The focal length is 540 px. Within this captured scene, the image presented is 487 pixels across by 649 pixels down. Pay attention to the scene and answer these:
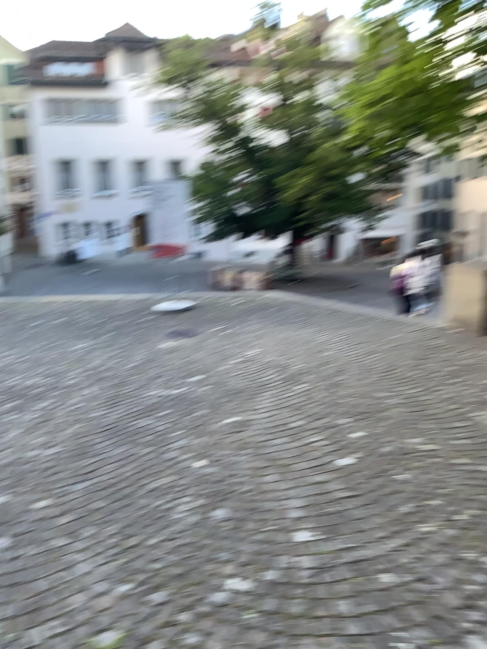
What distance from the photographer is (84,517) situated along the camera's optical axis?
2.58 m

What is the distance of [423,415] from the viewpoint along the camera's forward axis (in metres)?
3.93

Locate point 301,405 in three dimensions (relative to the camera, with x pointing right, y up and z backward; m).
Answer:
(0.47, -0.70, -4.24)

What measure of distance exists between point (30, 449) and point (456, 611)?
2.70m

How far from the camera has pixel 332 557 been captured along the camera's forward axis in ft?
7.14

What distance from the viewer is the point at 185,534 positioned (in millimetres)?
2379

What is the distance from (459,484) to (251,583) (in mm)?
1368

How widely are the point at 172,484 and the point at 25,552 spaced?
32.9 inches

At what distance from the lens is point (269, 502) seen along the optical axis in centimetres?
267

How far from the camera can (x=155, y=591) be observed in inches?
78.2

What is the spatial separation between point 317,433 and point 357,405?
0.69 m

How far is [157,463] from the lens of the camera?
3.20m

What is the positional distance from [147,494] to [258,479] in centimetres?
60

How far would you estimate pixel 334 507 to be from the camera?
2600mm

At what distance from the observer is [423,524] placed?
2.41 metres

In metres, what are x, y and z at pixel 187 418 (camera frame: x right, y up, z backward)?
(-0.41, -0.75, -4.01)

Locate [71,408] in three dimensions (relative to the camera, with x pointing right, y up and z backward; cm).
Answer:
(-139, -74, -436)
